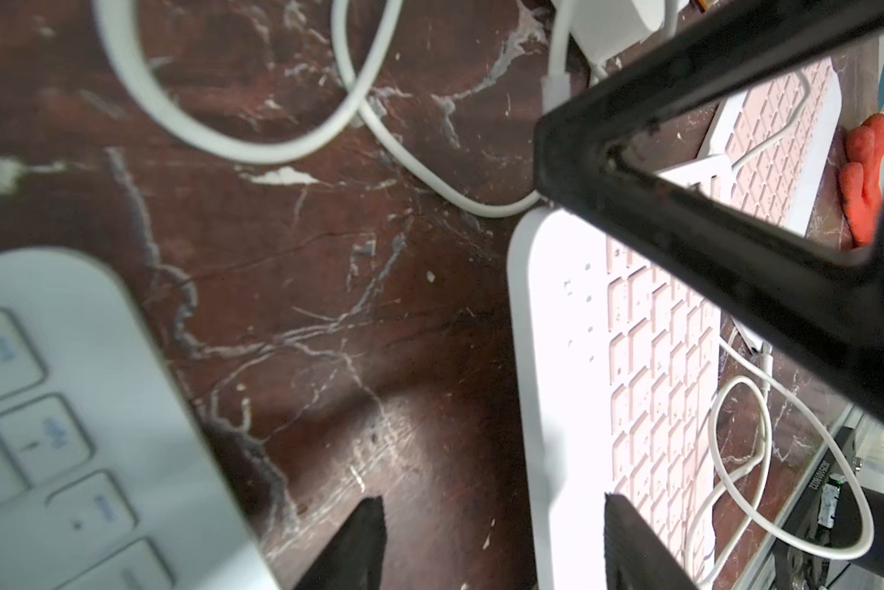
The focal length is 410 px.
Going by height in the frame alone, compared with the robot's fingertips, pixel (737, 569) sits lower.
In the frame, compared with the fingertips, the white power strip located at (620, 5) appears higher.
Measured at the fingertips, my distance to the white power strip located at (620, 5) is 14.8 cm.
